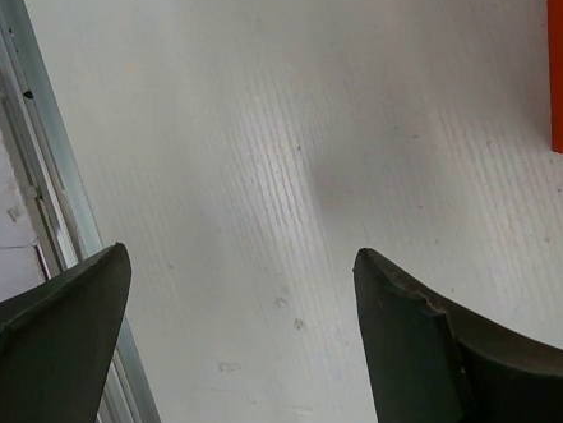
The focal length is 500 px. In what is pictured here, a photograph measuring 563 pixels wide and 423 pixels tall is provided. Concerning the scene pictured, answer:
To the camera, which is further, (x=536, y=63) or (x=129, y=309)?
(x=129, y=309)

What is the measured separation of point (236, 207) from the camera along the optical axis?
10.83 inches

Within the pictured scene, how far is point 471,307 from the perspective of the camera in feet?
0.832

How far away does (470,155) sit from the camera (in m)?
0.241

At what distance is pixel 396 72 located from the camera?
242mm

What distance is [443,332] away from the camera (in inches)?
3.36

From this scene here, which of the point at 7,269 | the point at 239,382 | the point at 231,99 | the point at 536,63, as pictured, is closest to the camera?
the point at 536,63

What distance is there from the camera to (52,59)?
28.7cm

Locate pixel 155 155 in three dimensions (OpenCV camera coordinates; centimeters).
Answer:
(-7.2, -3.2, 28.2)

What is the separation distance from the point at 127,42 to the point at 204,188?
92mm

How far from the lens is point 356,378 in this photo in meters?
0.275

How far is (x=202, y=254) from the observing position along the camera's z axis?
0.285 meters

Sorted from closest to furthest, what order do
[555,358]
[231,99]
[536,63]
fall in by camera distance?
[555,358] < [536,63] < [231,99]

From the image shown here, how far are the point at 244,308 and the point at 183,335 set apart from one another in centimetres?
4.4

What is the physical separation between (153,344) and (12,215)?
0.402 ft

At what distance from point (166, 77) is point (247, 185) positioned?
7.5 cm

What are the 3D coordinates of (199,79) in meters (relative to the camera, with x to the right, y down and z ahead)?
(-0.044, -0.071, 0.267)

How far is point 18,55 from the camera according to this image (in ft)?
0.971

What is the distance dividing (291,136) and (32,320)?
0.189m

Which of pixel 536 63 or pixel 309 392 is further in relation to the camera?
pixel 309 392

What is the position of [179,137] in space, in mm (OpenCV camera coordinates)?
(-57, -41, 276)

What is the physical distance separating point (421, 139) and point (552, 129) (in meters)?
0.057

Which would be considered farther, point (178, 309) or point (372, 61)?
point (178, 309)
